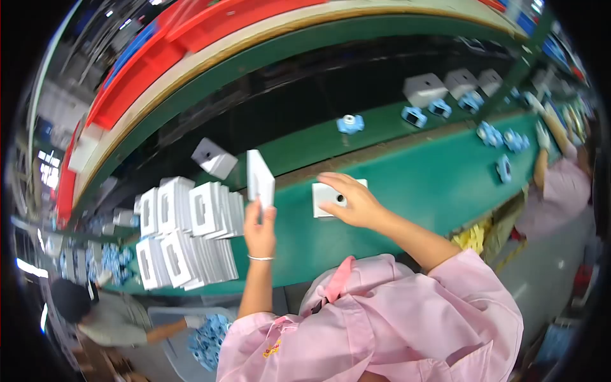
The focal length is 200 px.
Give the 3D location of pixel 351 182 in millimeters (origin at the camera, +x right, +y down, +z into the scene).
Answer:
(74, -16, 344)

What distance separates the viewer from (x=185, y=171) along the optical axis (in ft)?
3.315

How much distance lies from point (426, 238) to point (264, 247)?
0.304 m

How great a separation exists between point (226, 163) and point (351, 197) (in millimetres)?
509

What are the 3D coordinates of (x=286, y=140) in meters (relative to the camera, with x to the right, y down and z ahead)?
(-0.087, -0.187, 0.693)

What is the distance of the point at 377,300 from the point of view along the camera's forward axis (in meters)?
0.224

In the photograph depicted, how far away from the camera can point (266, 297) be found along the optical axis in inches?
13.99

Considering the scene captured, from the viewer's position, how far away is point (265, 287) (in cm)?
35.4

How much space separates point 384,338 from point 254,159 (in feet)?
1.145

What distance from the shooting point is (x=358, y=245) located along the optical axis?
22.39 inches

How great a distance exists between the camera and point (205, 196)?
0.493 meters

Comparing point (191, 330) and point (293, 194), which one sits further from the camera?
point (191, 330)

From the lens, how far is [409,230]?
304mm

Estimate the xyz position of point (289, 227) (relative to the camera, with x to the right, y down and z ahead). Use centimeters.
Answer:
(-6.6, 11.4, 62.4)

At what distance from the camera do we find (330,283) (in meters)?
0.377

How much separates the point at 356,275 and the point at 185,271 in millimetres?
413

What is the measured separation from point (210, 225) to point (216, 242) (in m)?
0.126

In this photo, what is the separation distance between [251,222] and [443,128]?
2.398 ft

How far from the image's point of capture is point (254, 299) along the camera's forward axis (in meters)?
0.338
